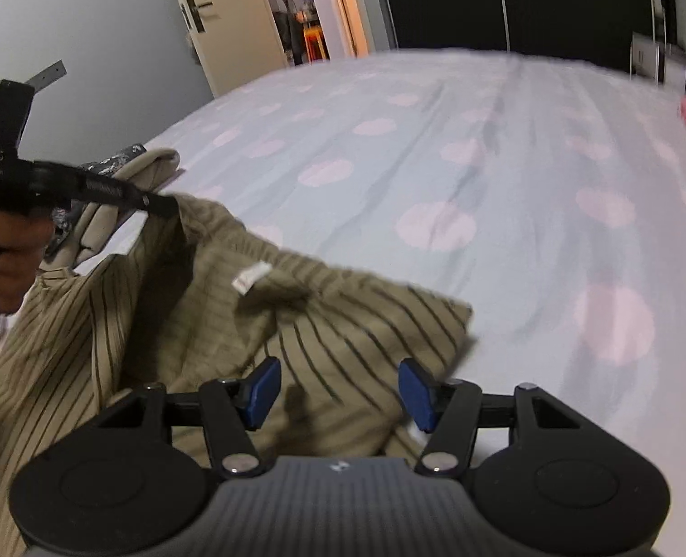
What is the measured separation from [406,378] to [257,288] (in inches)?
4.55

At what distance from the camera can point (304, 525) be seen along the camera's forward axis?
38 millimetres

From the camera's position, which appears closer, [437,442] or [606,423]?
[437,442]

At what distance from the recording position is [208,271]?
0.21 metres

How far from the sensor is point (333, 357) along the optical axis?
145mm

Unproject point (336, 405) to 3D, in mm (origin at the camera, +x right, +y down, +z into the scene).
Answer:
(-3, 56, 134)

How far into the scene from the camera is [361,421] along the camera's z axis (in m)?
0.13

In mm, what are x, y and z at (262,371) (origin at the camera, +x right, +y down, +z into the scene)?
(-27, 32, 105)

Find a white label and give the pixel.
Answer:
(252, 278)

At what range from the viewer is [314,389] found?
13.9 centimetres

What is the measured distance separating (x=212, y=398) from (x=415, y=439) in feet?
0.31

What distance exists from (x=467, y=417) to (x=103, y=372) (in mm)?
174

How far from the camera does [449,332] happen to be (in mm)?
151

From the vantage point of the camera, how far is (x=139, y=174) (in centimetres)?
40.7

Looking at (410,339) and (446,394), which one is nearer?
(446,394)

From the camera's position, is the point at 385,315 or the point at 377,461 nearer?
the point at 377,461

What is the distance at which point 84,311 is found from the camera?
0.472 feet

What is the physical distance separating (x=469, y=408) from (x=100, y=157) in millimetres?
1870

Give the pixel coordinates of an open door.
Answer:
(225, 38)
